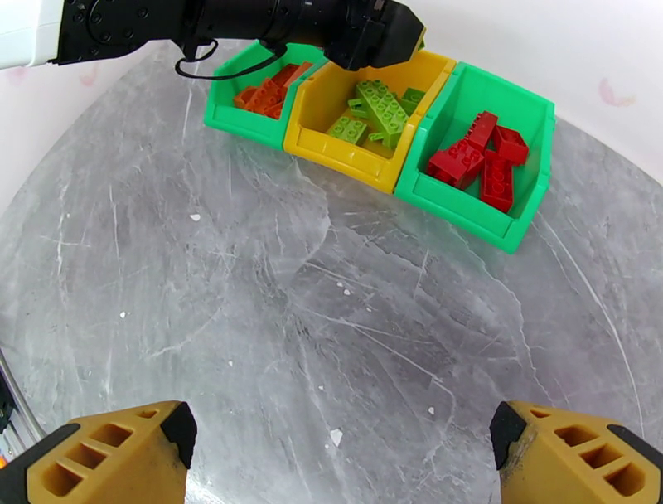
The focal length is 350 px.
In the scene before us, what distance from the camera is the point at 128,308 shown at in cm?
29.4

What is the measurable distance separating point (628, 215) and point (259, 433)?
0.481 metres

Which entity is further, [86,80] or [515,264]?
[86,80]

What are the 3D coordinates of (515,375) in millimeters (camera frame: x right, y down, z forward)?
(147, 103, 251)

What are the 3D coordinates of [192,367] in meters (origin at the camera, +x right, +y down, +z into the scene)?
(-0.127, 0.098, 0.267)

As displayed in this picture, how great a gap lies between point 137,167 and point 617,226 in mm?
608

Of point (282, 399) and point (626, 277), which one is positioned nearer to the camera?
point (282, 399)

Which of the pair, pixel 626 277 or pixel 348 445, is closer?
pixel 348 445

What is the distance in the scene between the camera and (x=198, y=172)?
14.50 inches

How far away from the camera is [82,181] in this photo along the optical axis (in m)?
0.384

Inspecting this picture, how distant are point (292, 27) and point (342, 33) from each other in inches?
1.59

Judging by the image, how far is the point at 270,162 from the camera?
367 mm

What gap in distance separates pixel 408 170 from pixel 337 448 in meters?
0.233

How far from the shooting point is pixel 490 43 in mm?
400

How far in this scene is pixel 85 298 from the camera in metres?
0.299

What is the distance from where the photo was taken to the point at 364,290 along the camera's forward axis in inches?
11.61

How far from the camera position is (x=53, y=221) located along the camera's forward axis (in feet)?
1.161

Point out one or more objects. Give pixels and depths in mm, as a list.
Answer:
- yellow bin (339,157): 315 mm
